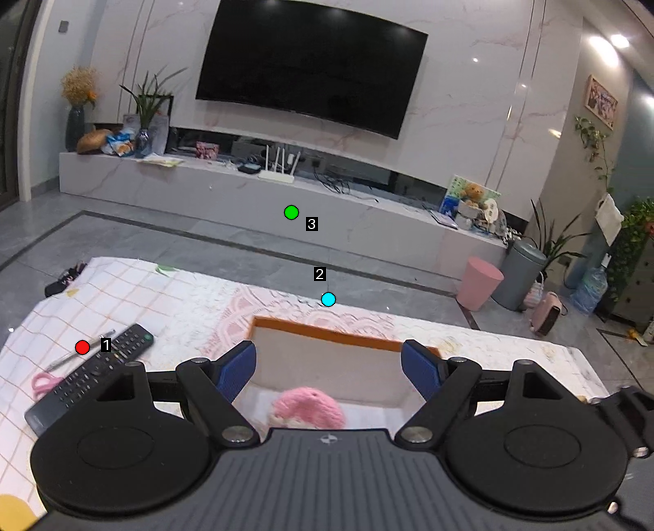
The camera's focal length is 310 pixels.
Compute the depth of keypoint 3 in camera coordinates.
1.61 m, roughly.
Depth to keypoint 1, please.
It's about 0.31 m away.
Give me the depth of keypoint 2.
Approximately 1.29 m.
